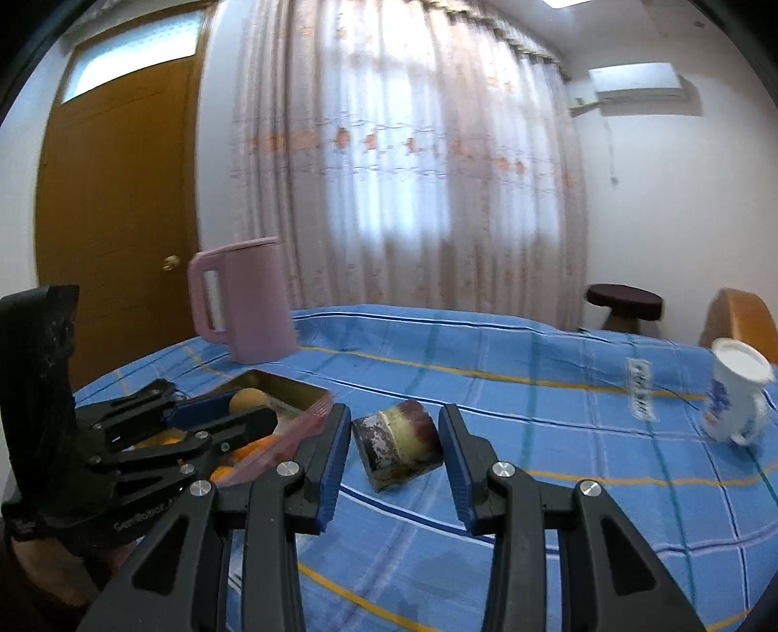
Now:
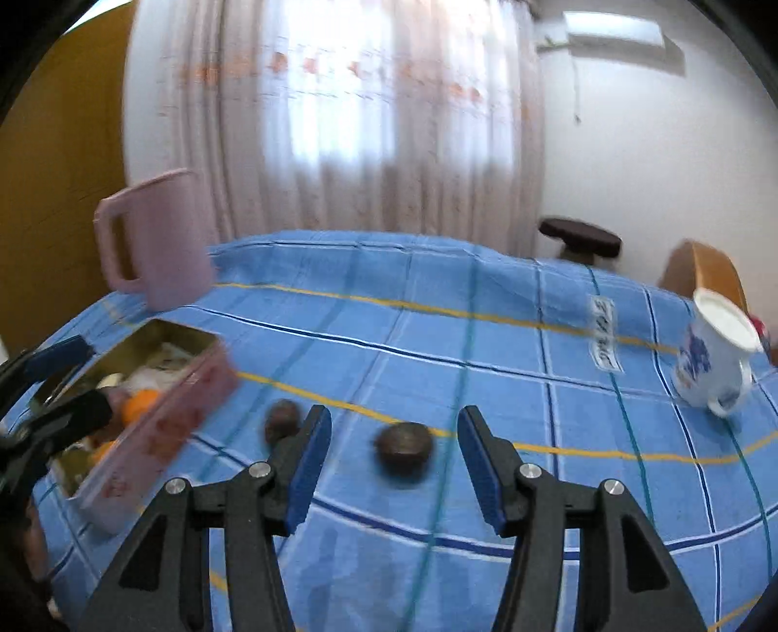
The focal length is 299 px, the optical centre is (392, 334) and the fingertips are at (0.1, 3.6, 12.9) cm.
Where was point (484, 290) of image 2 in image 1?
[542, 360]
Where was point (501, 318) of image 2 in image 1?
[557, 382]
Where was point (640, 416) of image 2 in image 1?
[671, 451]
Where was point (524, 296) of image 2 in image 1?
[575, 363]
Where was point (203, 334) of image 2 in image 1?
[308, 386]
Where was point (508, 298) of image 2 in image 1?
[562, 365]
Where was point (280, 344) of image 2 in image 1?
[373, 402]
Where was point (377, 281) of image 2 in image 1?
[453, 353]
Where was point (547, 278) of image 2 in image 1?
[593, 346]
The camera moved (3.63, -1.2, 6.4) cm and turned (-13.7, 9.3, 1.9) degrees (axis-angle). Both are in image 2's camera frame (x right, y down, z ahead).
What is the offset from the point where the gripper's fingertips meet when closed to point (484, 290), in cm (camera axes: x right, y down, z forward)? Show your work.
In image 1: (542, 360)
Lens distortion: small
Corrected for the turn = (542, 360) rotated by (13.7, -9.3, -1.9) degrees = (486, 285)
Disparity in y = 285 - 290 = -5 px, too small to triangulate
Depth ≈ 32.4 cm
Right of the camera ≈ 10.4 cm
Down from the camera ≈ -4.9 cm
Offset = (right, down, depth) - fingertips = (10.4, -4.9, 32.4) - (0.1, 3.6, 12.9) = (10.3, -8.5, 19.5) cm
Is that point where the fingertips would close? no
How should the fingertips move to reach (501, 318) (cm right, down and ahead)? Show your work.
In image 1: (557, 382)
Lens distortion: too large to triangulate
Depth ≈ 31.2 cm
Right of the camera ≈ 12.0 cm
Down from the camera ≈ -1.8 cm
Offset = (right, down, depth) - fingertips = (12.0, -1.8, 31.2) - (0.1, 3.6, 12.9) = (11.9, -5.4, 18.3) cm
Is that point where the fingertips would close? no
